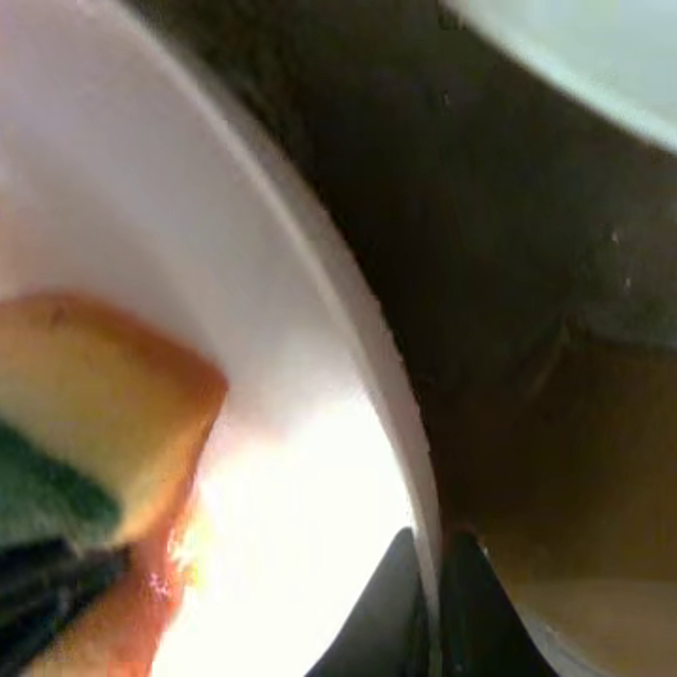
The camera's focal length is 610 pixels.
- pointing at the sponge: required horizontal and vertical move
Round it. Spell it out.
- Left: six centimetres, up: two centimetres.
